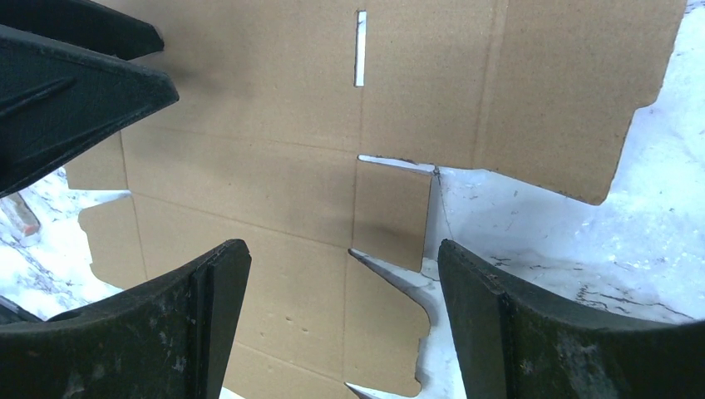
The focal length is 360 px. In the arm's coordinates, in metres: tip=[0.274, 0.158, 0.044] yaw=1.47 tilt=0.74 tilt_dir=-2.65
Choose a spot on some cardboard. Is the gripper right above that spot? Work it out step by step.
Cardboard: pixel (510, 82)
Spot straight below the gripper: (373, 224)
Gap right in the image ≈ 0.056 m
Gap up in the image ≈ 0.064 m
Image right, in the arm's axes = (cos(yaw), sin(yaw)) = (cos(1.47), sin(1.47)) = (0.101, 0.995)
Image up, in the arm's axes = (-sin(yaw), cos(yaw)) = (-0.995, 0.101)
Move = gap right × image right + gap up × image up = 0.056 × (0.101, 0.995) + 0.064 × (-0.995, 0.101) = (-0.058, 0.062) m
Target = tip + move = (0.274, 0.158) + (-0.058, 0.062) = (0.216, 0.220) m
Distance to move = √((-0.058)² + 0.062²) = 0.085 m
Lined up (within 0.02 m)? 0.085 ≥ 0.02, so no
